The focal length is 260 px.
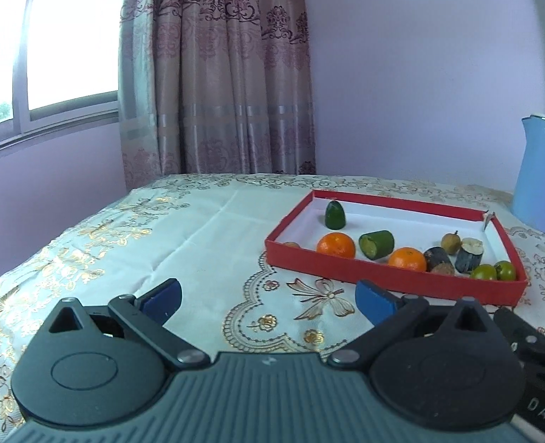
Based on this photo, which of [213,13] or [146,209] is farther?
[213,13]

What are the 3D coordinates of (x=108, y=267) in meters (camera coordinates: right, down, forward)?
(-0.213, 0.060, 0.292)

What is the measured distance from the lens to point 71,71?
0.497 meters

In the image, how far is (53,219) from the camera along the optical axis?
0.546m

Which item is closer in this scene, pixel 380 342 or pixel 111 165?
pixel 380 342

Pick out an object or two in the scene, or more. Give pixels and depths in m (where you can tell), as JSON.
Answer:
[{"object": "shallow red tray", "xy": [393, 275], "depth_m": 0.234}, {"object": "small brown fruit", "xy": [450, 240], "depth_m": 0.285}, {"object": "light blue electric kettle", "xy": [537, 176]}]

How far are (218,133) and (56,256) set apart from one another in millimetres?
732

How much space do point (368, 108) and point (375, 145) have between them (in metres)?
0.172

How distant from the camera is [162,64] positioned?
65.8cm

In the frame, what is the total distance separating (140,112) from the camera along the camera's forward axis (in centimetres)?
66.1

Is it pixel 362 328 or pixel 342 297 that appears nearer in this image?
pixel 362 328

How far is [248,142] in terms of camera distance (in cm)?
105.3

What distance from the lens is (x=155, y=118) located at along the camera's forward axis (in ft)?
2.156

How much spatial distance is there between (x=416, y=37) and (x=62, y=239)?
1323mm

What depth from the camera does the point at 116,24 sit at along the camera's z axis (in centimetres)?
54.9

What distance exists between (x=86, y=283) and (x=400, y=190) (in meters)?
0.585

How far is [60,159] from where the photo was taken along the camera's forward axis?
20.66 inches

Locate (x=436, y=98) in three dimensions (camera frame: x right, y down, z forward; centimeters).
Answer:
(67.0, -49.9, 84.1)
